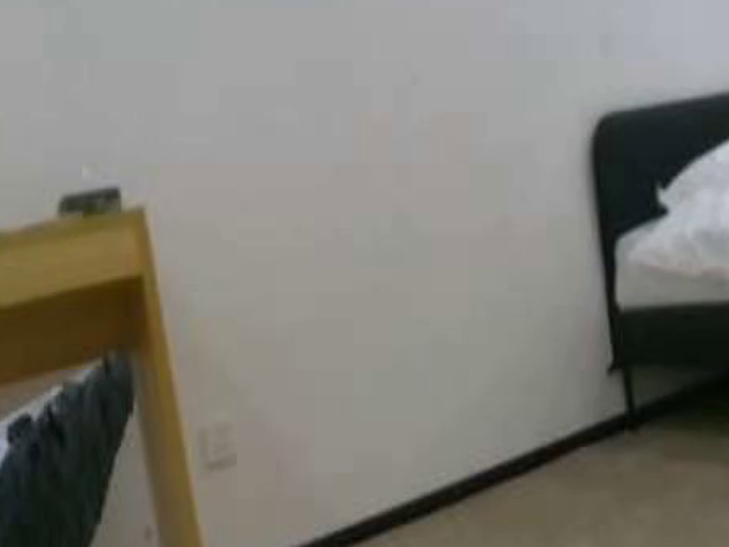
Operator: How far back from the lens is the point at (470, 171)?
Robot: roughly 8.3 feet
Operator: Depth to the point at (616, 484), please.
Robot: roughly 7.3 feet
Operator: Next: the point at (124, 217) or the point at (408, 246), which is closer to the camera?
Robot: the point at (124, 217)
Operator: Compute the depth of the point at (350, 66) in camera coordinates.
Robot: roughly 7.8 feet
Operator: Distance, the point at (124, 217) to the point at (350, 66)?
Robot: roughly 3.0 feet
